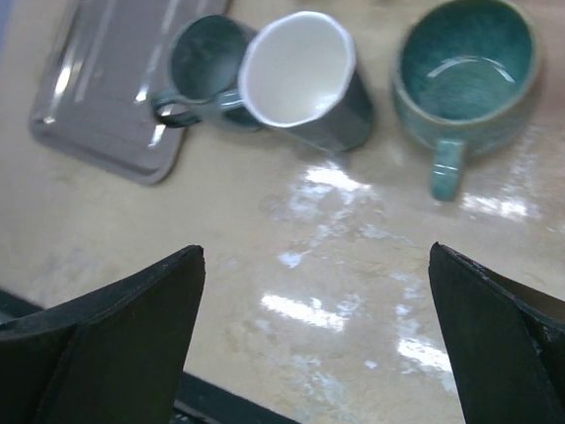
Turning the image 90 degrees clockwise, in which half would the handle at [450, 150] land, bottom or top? Bottom
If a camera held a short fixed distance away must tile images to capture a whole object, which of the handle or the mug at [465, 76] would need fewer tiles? The handle
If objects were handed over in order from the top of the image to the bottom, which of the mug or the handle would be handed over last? The handle
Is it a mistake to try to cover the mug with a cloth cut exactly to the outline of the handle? Yes
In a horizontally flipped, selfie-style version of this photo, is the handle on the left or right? Left
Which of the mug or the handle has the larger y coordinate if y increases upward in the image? The mug
